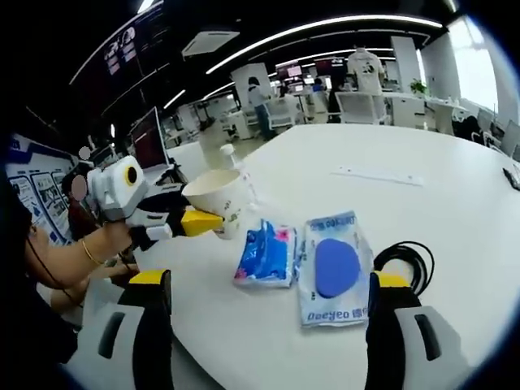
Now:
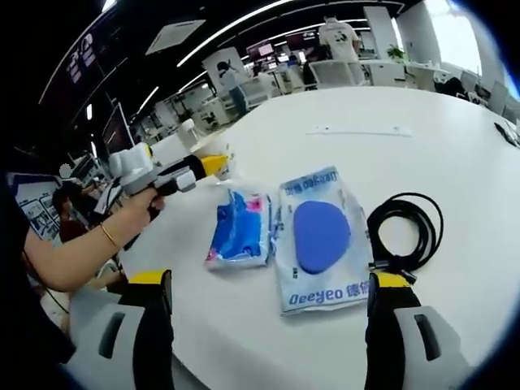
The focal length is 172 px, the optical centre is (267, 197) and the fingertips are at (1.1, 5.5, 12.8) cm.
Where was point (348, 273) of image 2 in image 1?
[354, 300]
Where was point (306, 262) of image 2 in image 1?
[323, 288]
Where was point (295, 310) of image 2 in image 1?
[312, 324]
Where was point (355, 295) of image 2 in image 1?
[358, 316]
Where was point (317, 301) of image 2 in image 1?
[330, 319]
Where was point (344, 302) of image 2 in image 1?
[350, 321]
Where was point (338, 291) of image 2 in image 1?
[346, 312]
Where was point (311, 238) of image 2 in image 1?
[329, 270]
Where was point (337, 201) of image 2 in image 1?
[353, 241]
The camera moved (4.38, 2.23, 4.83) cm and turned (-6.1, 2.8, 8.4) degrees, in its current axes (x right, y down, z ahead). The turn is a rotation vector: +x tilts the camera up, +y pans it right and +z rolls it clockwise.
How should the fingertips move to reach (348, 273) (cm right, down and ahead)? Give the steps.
In image 1: (354, 300)
Lens distortion: too large to triangulate
Estimated depth ~ 16.3 cm
Right of the camera ~ 8.9 cm
Down from the camera ~ 8.4 cm
Offset = (right, down, depth) - fingertips = (8.9, 8.4, 16.3) - (1.1, 5.5, 12.8) = (7.8, 2.9, 3.5) cm
Between the fingers? no
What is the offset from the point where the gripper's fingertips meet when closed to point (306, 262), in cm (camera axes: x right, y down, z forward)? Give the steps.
In image 1: (323, 288)
Lens distortion: too large to triangulate
Estimated depth ~ 19.3 cm
Right of the camera ~ 4.7 cm
Down from the camera ~ 7.8 cm
Offset = (right, down, depth) - fingertips = (4.7, 7.8, 19.3) - (1.1, 5.5, 12.8) = (3.6, 2.3, 6.5) cm
Between the fingers? no
